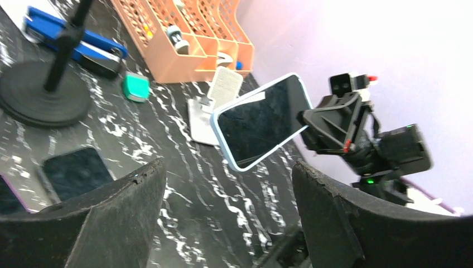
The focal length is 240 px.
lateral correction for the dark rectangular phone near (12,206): Left.
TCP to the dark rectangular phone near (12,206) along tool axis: 2.5 cm.
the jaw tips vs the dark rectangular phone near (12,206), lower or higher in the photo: Higher.
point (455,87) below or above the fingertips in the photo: Above.
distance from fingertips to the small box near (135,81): 36.6 cm.
